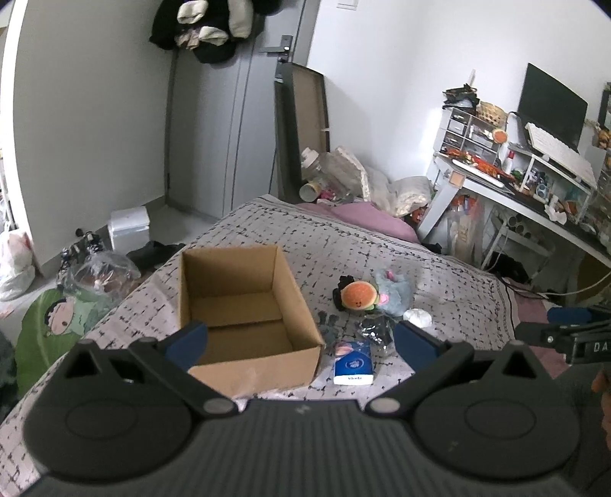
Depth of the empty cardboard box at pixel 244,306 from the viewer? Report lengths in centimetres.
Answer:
Its depth is about 44.9 centimetres.
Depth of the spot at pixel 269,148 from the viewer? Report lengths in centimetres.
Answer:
Its depth is about 128.2 centimetres.
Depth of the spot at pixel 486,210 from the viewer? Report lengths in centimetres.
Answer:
Its depth is about 96.2 centimetres.
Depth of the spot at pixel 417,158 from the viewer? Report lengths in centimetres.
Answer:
Its depth is about 106.0 centimetres.
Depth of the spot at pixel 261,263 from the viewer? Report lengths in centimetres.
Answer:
Its depth is about 44.7 centimetres.
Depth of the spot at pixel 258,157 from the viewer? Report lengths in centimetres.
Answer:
Its depth is about 132.2 centimetres.
